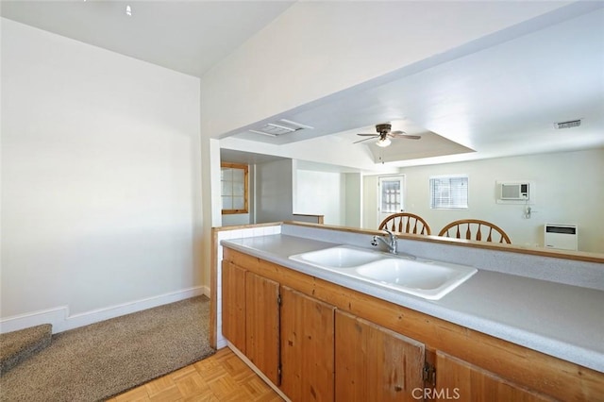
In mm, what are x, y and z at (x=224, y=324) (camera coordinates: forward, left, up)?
(2039, 654, -1034)

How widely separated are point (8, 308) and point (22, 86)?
6.21 ft

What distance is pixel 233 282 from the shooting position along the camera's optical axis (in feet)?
6.20

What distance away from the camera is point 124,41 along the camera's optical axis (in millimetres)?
2273

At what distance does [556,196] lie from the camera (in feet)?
15.1

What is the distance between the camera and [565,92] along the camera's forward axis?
2.05 m

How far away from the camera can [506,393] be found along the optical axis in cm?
69

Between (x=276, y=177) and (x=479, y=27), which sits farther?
(x=276, y=177)

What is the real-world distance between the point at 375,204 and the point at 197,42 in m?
5.92

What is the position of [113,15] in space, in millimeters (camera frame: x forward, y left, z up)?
(1934, 1499, 1476)

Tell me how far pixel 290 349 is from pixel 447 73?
2110 mm

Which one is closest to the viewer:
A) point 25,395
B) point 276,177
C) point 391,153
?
point 25,395

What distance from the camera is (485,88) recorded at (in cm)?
198

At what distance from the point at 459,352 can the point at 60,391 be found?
2.37m

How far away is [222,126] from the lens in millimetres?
2480

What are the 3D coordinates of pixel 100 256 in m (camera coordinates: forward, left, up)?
(2.46, 2.04, -0.56)

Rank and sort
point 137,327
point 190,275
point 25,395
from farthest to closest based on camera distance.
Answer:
point 190,275
point 137,327
point 25,395

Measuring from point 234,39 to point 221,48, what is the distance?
0.24 metres

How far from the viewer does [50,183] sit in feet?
7.22

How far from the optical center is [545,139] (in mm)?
3559

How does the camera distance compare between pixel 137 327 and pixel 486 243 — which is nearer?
pixel 486 243

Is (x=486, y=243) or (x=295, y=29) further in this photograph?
(x=295, y=29)

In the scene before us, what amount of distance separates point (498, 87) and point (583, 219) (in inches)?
173
